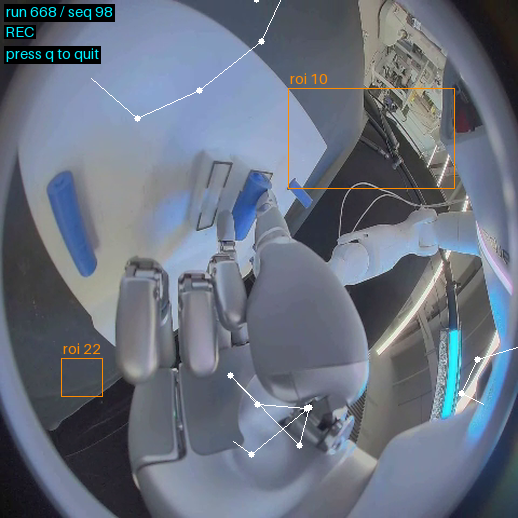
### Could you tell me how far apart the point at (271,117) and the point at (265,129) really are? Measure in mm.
11

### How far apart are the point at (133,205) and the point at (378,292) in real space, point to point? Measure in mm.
1067

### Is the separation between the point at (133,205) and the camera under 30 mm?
No

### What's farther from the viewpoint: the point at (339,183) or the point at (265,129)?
point at (339,183)

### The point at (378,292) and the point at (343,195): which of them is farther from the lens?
point at (378,292)

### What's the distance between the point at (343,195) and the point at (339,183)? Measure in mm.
54

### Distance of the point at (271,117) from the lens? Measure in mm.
109

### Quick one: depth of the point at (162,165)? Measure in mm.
73

